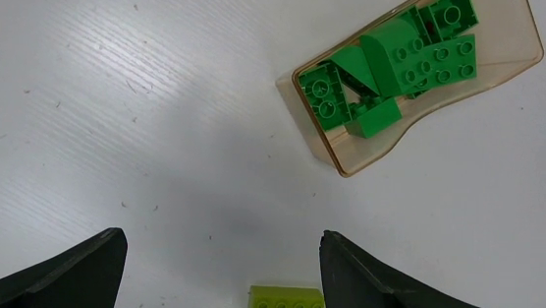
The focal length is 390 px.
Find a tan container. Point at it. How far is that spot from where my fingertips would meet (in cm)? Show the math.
Where the fingertips would meet: pixel (216, 239), depth ≈ 14.9 cm
Tan container: pixel (507, 26), depth ≈ 29.0 cm
Forward = object depth − fingertip depth = 29.0 − 14.9 = 14.1 cm
Right of the fingertips ≈ 21.6 cm
Down from the fingertips ≈ -14.6 cm
Total distance = √(forward² + right² + down²) = √(14.1² + 21.6² + (-14.6)²) = 29.6 cm
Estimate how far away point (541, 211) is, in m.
0.359
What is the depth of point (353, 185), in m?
0.331
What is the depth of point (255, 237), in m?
0.332
